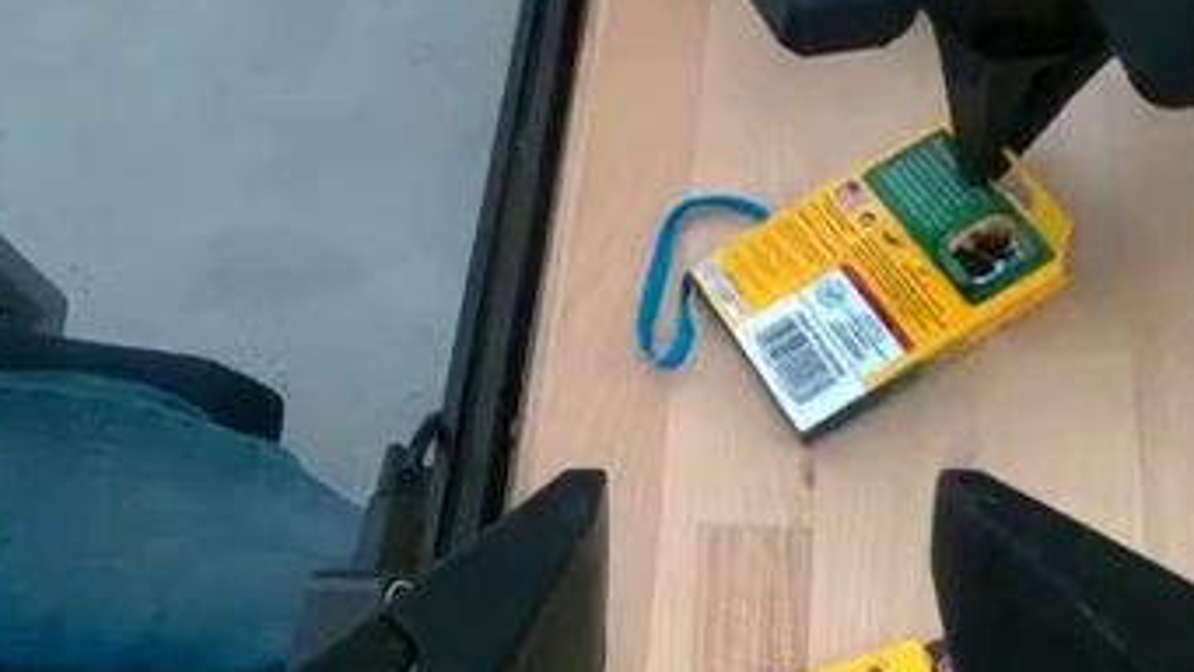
Can you estimate how long the yellow-green crayon box at pixel x=905, y=260 is? In millimeters, please. Just the number.
108
